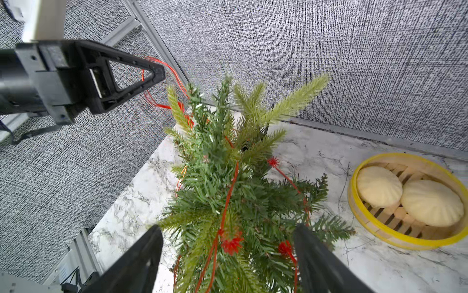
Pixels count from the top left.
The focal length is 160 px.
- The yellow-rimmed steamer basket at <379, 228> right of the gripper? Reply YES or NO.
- YES
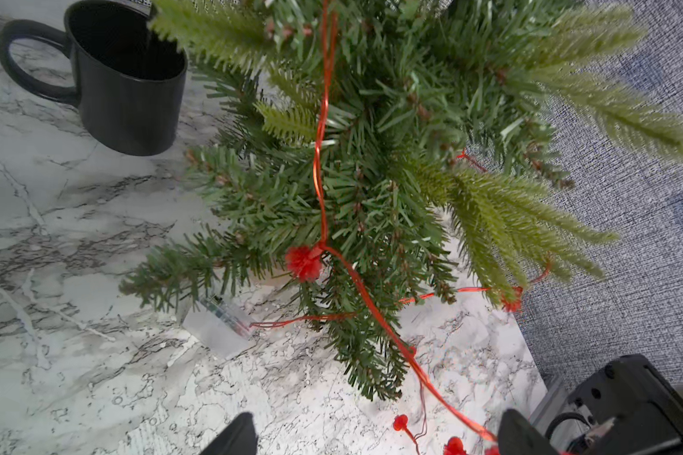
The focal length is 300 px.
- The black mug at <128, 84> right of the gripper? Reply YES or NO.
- NO
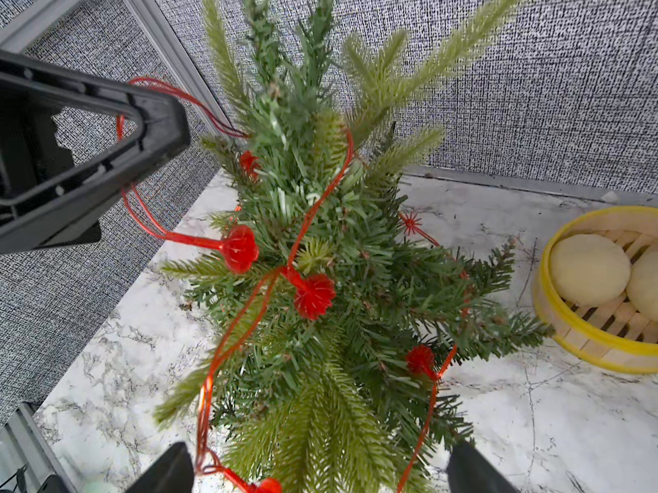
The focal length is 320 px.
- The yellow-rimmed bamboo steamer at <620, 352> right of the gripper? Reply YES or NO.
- YES
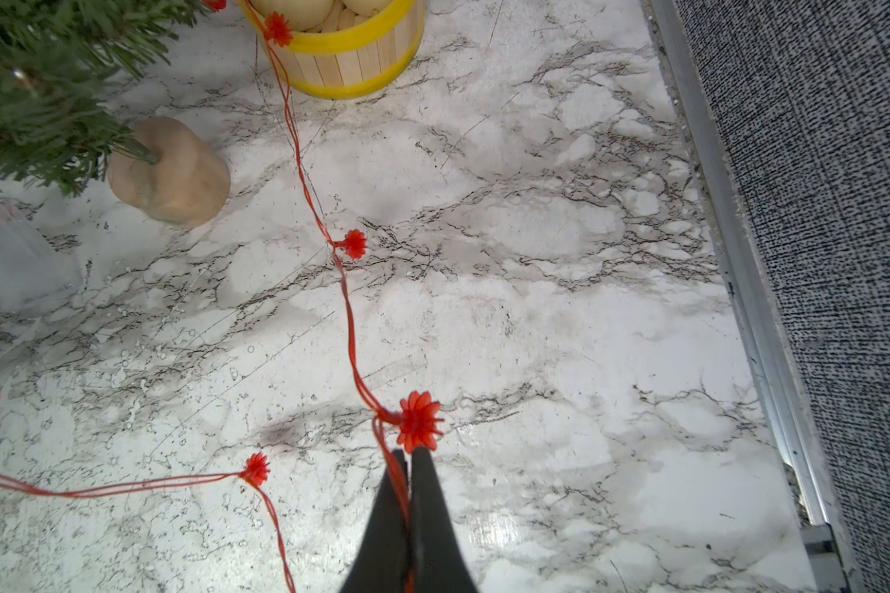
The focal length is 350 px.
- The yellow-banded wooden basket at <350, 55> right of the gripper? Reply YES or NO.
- NO
